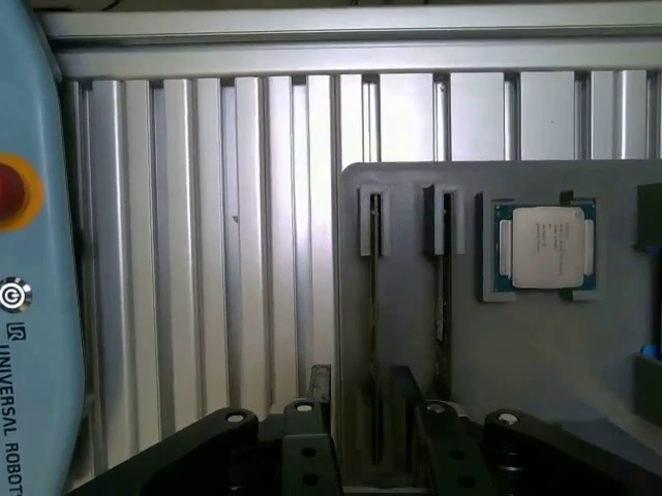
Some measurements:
- Estimate the distance between the camera and the pale blue cover at pixel (31, 310). I need it in inches. Roughly is fine. Tell me briefly.
- That's 8 inches.
- how about the spot at (24, 374), is it farther than 13 inches from the camera
- no
- From this vantage point, how far off is the ram at pixel (374, 310)? I need it in inches. Roughly is fine. Tell me briefly.
- 9 inches, roughly.
